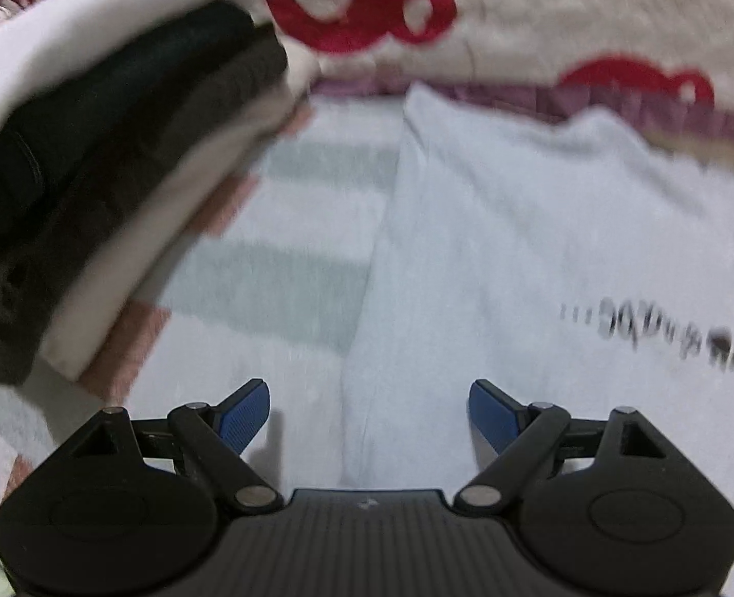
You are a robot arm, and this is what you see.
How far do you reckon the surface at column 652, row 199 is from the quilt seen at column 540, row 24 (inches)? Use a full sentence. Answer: In the real scene, the surface at column 652, row 199 and the quilt seen at column 540, row 24 are separated by 7.8 in, point to point.
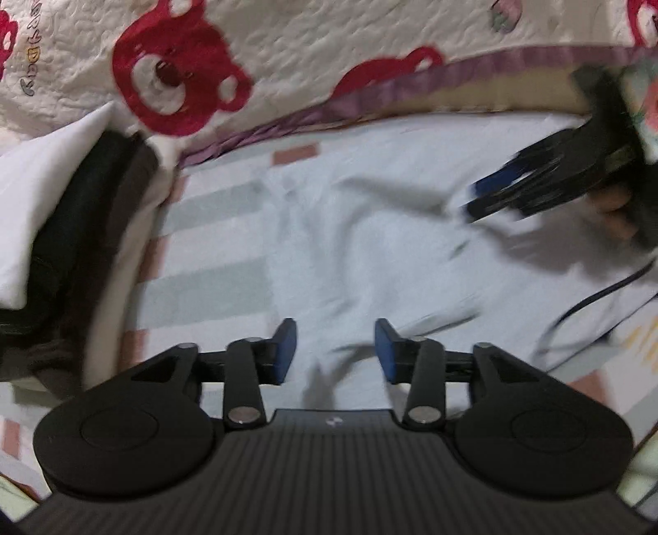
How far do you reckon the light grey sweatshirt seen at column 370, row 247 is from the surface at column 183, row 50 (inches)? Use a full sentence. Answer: In the real scene, the light grey sweatshirt seen at column 370, row 247 and the surface at column 183, row 50 are separated by 15.4 in, point to point.
